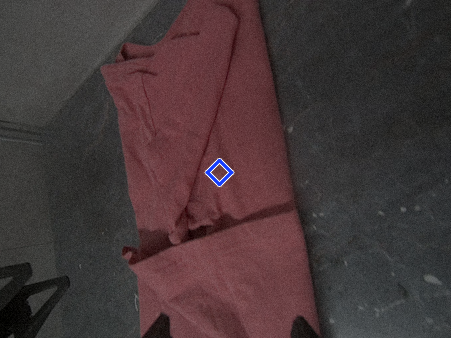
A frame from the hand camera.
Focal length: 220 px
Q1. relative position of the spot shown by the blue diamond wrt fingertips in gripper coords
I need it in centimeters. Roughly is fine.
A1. left 1 cm / up 0 cm / forward 16 cm

